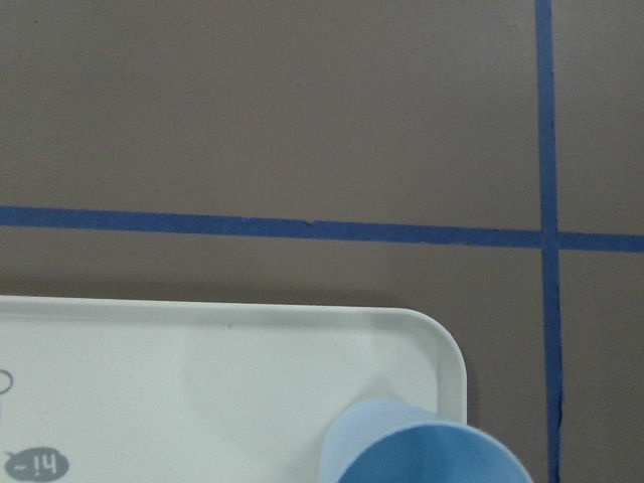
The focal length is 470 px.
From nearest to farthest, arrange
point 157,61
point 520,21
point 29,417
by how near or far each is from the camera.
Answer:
point 29,417
point 157,61
point 520,21

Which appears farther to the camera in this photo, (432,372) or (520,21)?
(520,21)

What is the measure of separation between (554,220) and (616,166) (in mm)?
51

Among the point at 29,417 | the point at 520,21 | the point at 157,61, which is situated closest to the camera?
the point at 29,417

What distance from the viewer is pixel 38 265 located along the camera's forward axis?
0.229m

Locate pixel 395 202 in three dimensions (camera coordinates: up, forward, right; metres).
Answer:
(0.022, 0.251, 0.039)

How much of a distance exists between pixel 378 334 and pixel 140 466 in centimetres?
13.0

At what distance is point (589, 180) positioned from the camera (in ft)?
0.869

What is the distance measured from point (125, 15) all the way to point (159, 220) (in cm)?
11.2

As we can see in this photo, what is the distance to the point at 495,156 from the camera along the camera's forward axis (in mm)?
260

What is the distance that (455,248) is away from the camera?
25.2 centimetres

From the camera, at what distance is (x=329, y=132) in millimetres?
252

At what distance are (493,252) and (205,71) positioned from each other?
0.182 meters

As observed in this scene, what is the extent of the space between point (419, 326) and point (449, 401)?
0.041m

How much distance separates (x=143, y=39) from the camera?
0.809 feet

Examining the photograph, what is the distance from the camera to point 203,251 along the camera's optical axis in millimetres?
238

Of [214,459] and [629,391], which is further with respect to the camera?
[629,391]

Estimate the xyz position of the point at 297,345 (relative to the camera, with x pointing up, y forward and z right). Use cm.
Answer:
(-5.1, 23.4, -1.3)

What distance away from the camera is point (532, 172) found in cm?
26.2

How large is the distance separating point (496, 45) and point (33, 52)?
251 mm

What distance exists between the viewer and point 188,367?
228 millimetres

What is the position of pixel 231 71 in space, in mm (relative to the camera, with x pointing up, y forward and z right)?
(92, 250, -48)

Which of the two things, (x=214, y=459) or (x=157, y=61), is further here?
(x=157, y=61)
